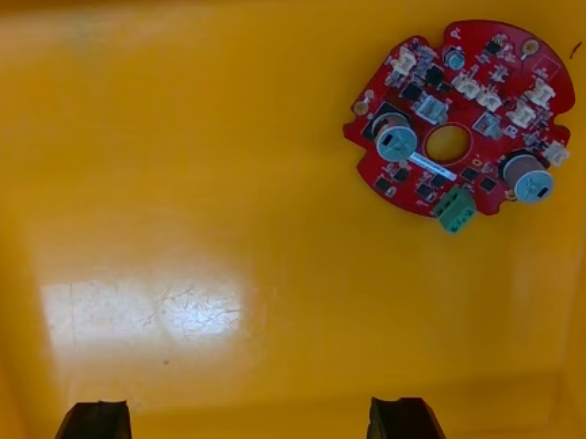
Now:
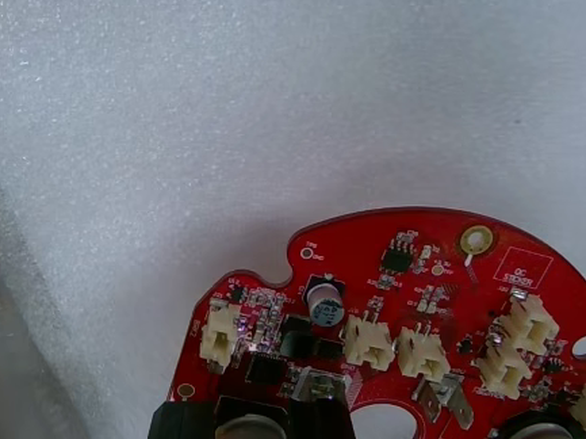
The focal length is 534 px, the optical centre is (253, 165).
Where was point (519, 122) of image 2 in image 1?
out of view
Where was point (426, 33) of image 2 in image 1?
out of view
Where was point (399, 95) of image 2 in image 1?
out of view
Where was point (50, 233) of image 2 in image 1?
out of view
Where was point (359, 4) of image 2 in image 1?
out of view
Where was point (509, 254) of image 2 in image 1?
moved
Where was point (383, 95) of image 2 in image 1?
out of view
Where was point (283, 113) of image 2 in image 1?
out of view
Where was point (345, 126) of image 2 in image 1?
out of view
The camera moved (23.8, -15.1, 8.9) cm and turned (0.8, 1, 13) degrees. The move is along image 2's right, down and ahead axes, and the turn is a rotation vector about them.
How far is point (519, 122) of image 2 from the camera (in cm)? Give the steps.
Same point in image 1: out of view, so can't triangulate
Depth by eye ≈ 13.0 cm
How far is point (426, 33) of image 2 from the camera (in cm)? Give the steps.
Same point in image 1: out of view, so can't triangulate
Depth by eye ≈ 11.9 cm
